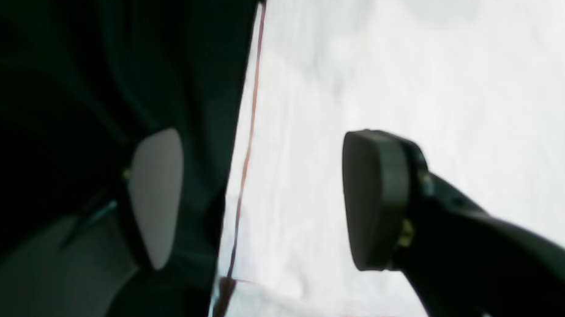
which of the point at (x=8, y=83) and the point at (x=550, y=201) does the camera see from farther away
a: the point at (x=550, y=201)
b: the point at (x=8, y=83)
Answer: a
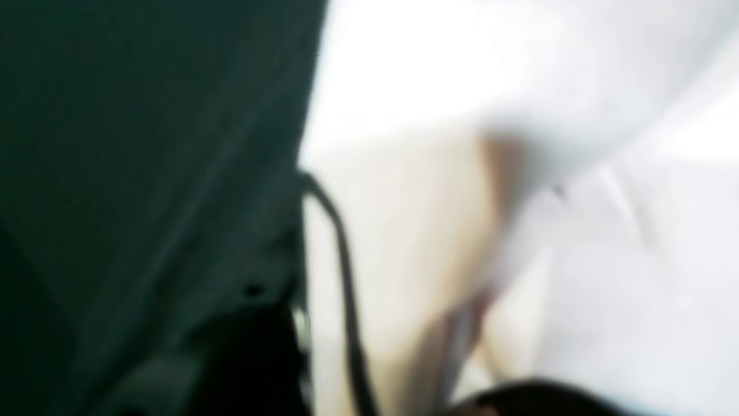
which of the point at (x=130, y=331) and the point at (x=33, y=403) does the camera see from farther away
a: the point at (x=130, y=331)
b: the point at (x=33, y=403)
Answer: b
